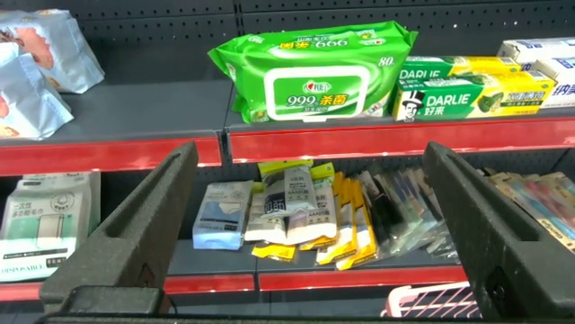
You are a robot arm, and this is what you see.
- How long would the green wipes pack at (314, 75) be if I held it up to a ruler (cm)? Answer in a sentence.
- Measured end to end, the green wipes pack at (314, 75) is approximately 18.4 cm.
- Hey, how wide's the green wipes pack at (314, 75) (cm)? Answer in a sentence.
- Width-wise, the green wipes pack at (314, 75) comes in at 10.5 cm.
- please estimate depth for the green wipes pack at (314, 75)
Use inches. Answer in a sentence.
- The distance from the camera to the green wipes pack at (314, 75) is 12.4 in.
